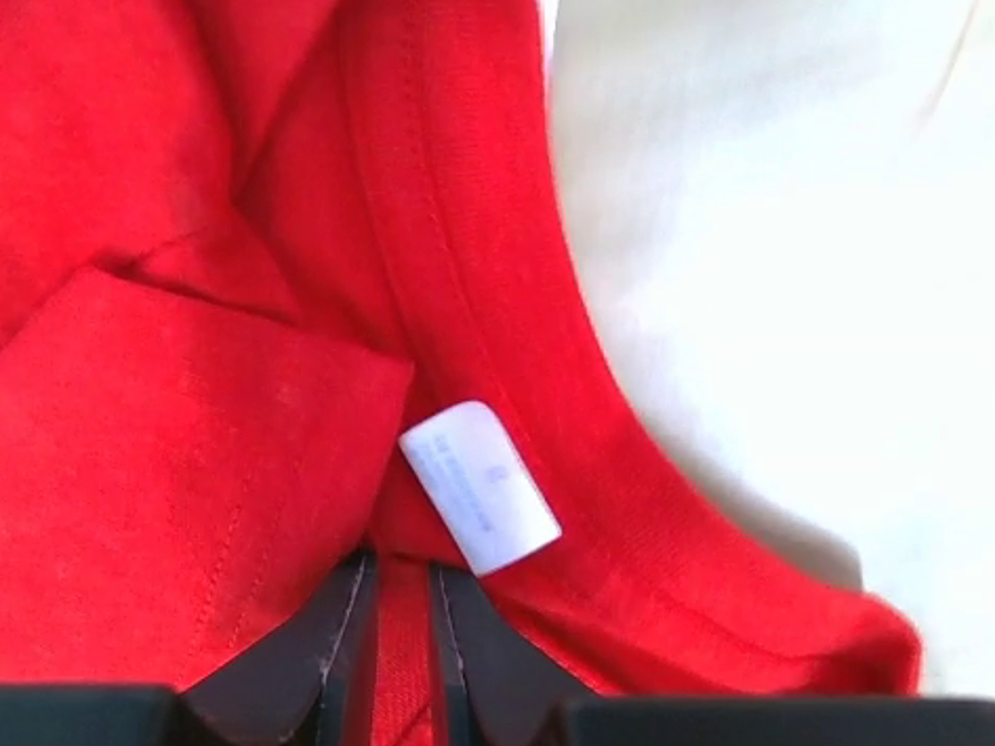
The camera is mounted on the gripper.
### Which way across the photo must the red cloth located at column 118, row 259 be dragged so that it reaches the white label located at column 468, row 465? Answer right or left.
right

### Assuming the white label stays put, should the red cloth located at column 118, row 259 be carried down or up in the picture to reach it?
down

